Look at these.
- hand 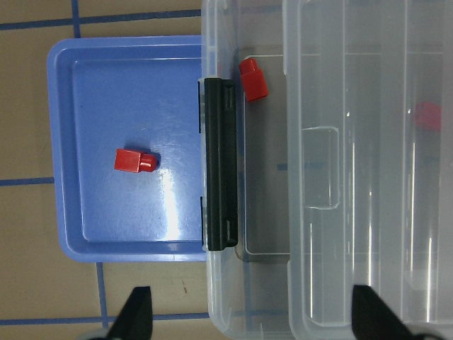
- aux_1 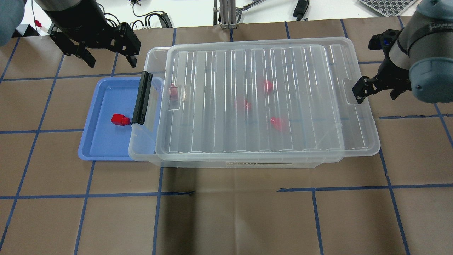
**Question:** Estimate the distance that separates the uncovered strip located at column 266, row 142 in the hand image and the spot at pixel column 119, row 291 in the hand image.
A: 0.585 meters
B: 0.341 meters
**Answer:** B

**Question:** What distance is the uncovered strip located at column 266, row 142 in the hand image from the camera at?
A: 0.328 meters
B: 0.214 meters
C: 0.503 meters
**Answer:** C

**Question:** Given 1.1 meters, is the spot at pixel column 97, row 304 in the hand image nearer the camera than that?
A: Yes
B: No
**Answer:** A

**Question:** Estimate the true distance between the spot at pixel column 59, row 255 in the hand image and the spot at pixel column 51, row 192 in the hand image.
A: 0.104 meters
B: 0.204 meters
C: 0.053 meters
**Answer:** A

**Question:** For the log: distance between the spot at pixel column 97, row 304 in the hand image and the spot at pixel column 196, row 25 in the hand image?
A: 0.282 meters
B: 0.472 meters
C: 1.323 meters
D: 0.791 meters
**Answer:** B

